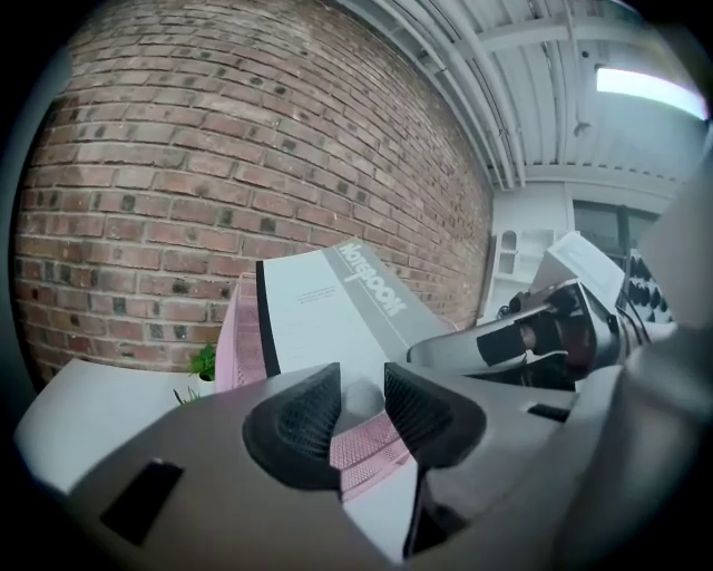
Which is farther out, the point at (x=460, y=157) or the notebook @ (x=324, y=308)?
point at (x=460, y=157)

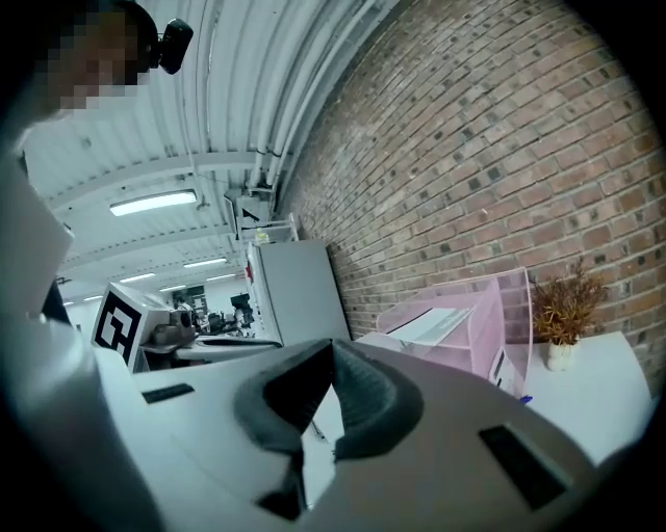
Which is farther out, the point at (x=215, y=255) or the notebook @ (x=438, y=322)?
point at (x=215, y=255)

